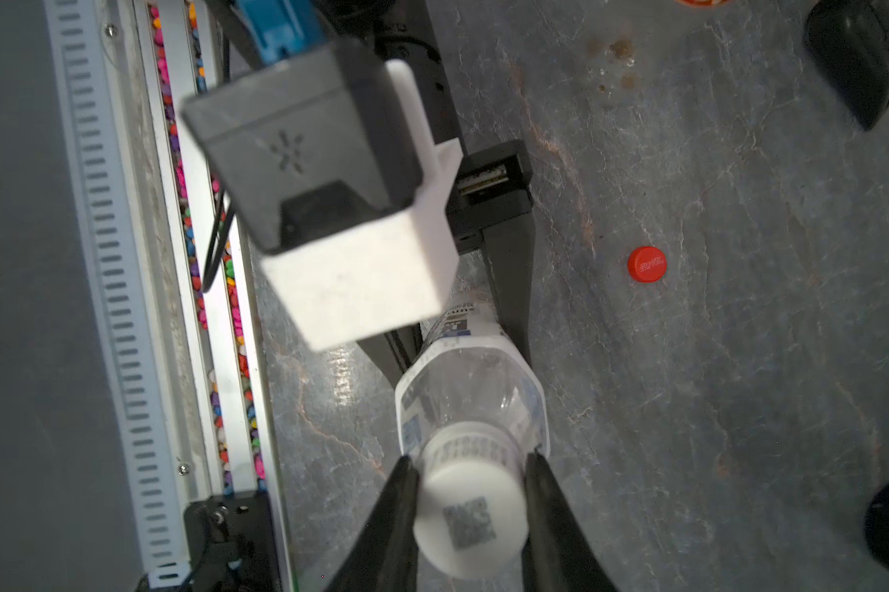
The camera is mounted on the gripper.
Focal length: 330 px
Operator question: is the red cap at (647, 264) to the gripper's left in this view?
No.

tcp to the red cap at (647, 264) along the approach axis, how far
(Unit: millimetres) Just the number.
200

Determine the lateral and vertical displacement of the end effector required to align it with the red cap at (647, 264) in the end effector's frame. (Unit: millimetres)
151 to the right and 21 down

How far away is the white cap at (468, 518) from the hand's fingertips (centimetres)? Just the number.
1.3

